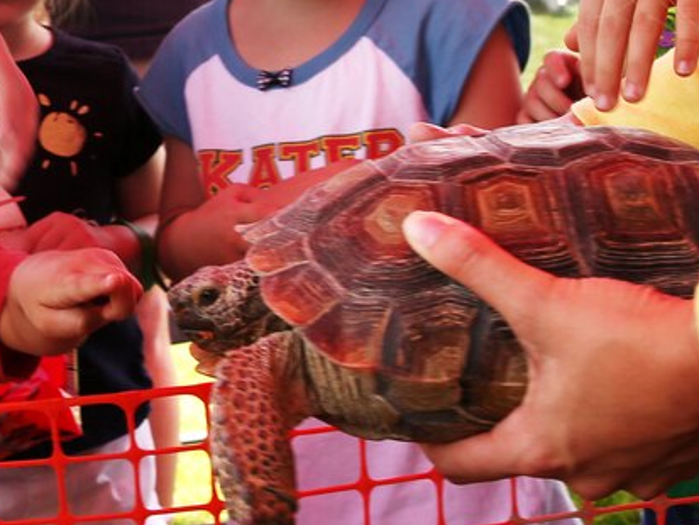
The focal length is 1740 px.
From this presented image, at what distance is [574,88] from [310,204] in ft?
2.86

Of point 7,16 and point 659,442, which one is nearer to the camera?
point 659,442

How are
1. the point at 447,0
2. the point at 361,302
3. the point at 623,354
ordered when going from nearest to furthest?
the point at 623,354
the point at 361,302
the point at 447,0

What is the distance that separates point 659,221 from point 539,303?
0.96 feet

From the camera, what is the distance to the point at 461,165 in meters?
1.95

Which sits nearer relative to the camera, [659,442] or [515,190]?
[659,442]

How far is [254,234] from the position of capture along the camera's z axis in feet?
6.85

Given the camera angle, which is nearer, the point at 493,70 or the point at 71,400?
the point at 71,400

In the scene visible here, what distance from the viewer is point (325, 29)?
2721mm

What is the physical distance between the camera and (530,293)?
1.67m

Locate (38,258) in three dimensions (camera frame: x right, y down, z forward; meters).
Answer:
(-0.38, -0.01, 2.11)

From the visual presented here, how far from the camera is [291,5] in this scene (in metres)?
2.76

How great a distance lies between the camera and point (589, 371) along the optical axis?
5.25ft

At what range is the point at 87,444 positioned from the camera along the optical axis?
2.88m

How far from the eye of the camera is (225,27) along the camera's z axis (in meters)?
2.79

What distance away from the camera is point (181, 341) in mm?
2274

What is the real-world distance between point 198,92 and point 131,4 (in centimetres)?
67

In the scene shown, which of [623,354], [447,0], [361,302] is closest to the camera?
[623,354]

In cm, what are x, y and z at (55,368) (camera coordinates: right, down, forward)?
(-48, 17, 281)

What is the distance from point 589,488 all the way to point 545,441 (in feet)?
0.20

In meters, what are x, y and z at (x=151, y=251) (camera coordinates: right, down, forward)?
(-0.32, -0.02, 2.81)

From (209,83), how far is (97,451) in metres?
0.64

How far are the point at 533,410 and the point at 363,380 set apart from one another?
0.27m
